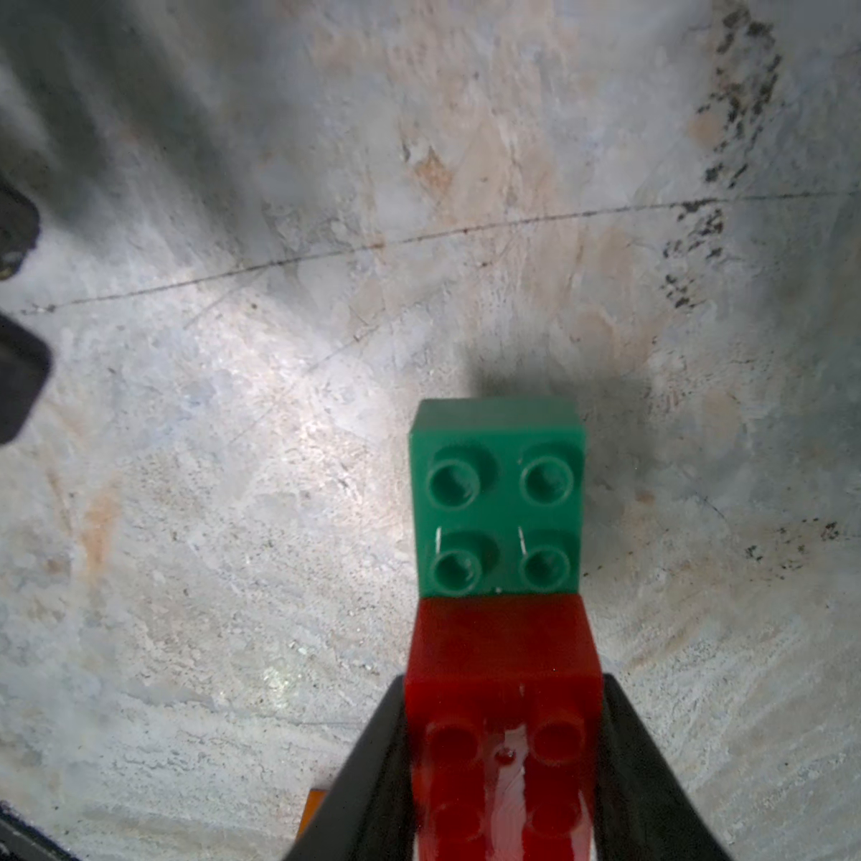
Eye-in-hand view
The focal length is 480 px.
Operator: Treating the picture as a map oriented with south at the top, which is further south: the red brick at <500, 648> or the green brick at <498, 499>?
Robot: The green brick
Operator: Which has less clearance from the photo's bottom edge, the red brick at <500, 648> or the green brick at <498, 499>?
Robot: The red brick
